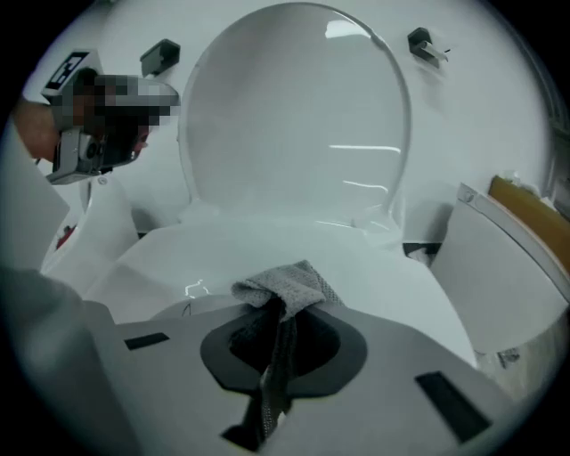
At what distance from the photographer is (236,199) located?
20.2 cm

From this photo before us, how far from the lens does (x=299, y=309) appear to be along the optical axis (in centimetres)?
8.5

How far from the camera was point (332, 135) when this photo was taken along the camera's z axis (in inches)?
6.17

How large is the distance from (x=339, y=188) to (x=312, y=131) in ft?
0.287

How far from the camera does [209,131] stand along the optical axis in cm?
17.1

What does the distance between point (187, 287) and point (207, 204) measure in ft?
0.462

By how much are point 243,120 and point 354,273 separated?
0.786ft

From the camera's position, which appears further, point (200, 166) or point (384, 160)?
point (200, 166)

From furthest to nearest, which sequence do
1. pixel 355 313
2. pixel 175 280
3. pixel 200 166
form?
pixel 200 166 → pixel 175 280 → pixel 355 313

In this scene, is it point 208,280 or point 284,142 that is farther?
point 284,142

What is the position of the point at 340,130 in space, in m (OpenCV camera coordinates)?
(0.071, -0.133, 0.153)

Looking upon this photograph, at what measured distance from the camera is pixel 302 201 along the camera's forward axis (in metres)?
0.187

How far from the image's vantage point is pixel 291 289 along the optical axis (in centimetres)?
9.6

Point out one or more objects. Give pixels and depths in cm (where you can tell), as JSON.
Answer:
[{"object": "grey cloth", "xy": [289, 284]}, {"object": "white wall", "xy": [481, 98]}, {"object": "lid", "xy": [293, 115], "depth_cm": 15.5}, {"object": "white seat", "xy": [374, 267]}]

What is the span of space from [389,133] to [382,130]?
10mm

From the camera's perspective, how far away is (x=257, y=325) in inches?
2.69

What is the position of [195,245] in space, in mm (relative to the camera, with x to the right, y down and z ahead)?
(-110, 20, 142)

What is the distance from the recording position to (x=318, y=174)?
0.570 feet
